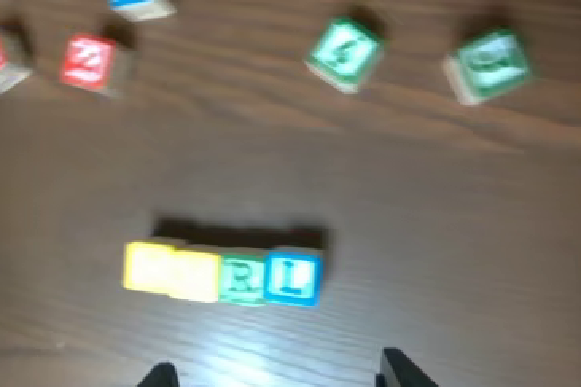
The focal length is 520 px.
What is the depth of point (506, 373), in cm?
31.5
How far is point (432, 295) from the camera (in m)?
0.322
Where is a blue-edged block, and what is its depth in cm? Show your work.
Location: (292, 265)
Edges: (267, 276), (321, 279)
Apparent span = sqrt((321 - 267)^2 + (279 - 276)^2) = 54 px
Physical span ≈ 3.2 cm
Distance from the camera = focal length * physical span / apparent span = 520 * 3.2 / 54 = 30.8 cm
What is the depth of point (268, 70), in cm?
33.4
